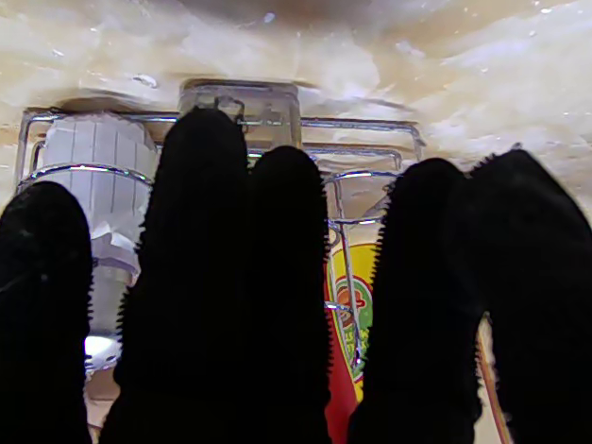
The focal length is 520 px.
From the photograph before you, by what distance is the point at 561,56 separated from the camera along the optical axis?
194 mm

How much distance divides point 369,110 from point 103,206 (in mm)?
114

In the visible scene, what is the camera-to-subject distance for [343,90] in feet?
0.67

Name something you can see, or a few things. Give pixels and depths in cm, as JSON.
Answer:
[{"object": "white-capped bottle", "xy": [95, 189], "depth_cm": 18.2}, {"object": "rack", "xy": [348, 126], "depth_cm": 22.8}]

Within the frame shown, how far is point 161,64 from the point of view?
182mm

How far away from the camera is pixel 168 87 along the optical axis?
0.639 feet

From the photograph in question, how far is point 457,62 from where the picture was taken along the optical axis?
0.634 feet

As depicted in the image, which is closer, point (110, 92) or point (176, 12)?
point (176, 12)

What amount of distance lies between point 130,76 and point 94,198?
47mm

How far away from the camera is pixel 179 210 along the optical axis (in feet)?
0.29

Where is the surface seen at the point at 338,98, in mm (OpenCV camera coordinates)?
(17, -50, 210)

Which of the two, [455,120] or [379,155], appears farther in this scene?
[379,155]

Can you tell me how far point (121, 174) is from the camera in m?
0.19

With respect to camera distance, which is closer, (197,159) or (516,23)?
(197,159)

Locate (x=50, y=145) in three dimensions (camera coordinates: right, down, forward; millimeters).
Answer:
(-95, -30, 195)

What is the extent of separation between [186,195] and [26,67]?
0.13 m

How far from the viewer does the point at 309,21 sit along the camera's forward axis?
16.9 centimetres

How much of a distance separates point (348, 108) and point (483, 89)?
0.178 feet
